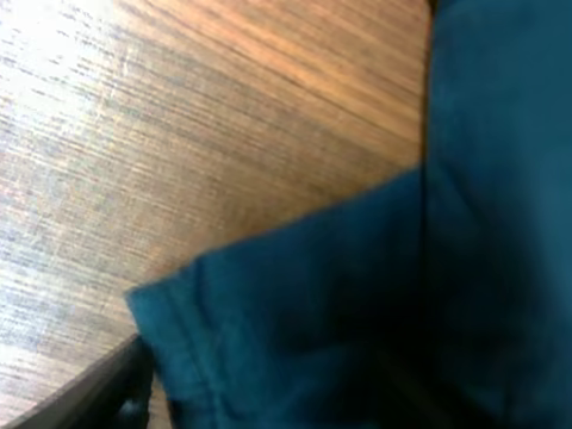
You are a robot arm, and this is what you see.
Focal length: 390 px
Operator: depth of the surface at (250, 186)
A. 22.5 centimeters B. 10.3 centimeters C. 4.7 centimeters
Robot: B
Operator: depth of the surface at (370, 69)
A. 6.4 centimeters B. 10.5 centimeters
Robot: B
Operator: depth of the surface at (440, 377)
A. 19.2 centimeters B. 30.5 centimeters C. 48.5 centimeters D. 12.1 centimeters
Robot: D
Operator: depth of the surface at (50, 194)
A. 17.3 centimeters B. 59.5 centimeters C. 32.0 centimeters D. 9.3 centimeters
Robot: D
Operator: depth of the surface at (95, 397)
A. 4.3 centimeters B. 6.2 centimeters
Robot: B
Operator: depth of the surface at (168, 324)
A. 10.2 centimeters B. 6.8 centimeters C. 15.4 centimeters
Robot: A
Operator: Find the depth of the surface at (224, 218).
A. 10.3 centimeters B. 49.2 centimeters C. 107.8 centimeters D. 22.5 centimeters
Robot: A
